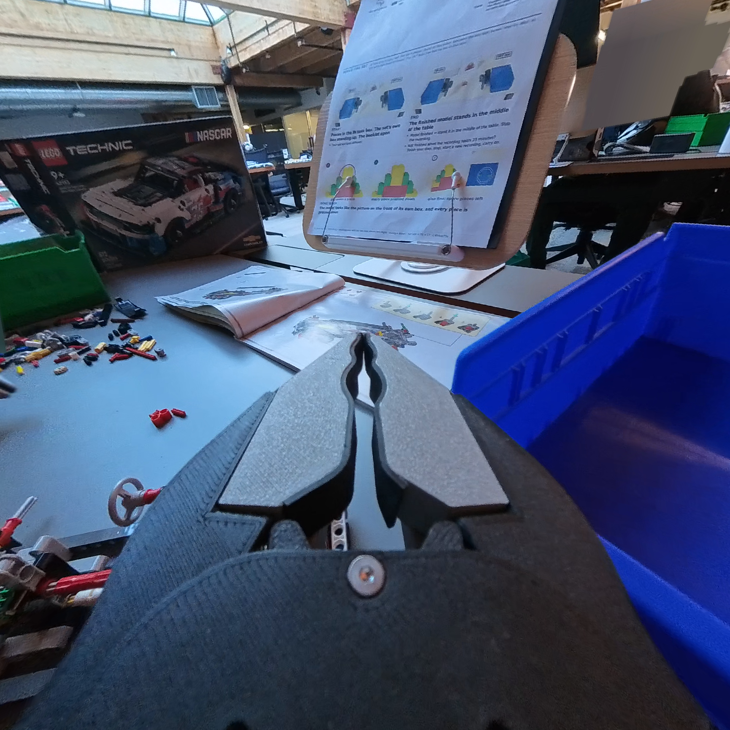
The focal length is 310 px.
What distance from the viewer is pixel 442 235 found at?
14.47 inches

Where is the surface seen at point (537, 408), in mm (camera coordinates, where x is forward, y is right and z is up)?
(202, 114, -29)

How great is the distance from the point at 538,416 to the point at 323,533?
157 millimetres

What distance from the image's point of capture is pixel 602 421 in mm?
222

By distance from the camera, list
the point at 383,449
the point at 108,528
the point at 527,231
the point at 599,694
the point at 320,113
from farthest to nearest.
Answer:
1. the point at 320,113
2. the point at 527,231
3. the point at 108,528
4. the point at 383,449
5. the point at 599,694

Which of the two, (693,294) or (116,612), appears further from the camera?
(693,294)

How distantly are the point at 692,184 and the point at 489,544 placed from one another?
165.3 cm

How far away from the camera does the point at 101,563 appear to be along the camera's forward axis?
0.556ft

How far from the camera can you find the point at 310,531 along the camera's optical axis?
0.072 m

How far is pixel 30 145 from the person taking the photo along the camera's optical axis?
0.581 meters

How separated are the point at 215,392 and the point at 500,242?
0.343 meters

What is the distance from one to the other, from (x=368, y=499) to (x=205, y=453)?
14.0cm

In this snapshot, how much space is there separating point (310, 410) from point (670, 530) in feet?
0.668

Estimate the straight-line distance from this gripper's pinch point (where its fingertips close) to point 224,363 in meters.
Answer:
0.250

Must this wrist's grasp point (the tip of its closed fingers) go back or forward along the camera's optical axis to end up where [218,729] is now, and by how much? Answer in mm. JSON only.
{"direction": "back", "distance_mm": 117}

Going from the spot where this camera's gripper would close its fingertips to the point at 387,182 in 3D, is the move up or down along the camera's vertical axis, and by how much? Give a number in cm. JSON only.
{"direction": "up", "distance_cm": 23.1}

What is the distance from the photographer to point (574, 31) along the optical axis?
99.4cm

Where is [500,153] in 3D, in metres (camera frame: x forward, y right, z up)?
(0.336, 0.149, 0.232)

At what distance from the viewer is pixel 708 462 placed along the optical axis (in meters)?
0.189

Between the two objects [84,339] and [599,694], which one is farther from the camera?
[84,339]

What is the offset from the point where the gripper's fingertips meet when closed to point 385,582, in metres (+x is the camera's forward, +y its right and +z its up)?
(-0.103, 0.004, -0.049)

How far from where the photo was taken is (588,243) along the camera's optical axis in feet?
6.287

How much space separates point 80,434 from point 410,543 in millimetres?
299

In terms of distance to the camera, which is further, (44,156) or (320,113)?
(44,156)

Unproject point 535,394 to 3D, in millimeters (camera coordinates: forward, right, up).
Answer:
(193, 108, -18)

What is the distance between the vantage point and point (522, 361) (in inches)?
6.62

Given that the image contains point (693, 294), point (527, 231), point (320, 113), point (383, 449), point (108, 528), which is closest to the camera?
point (383, 449)
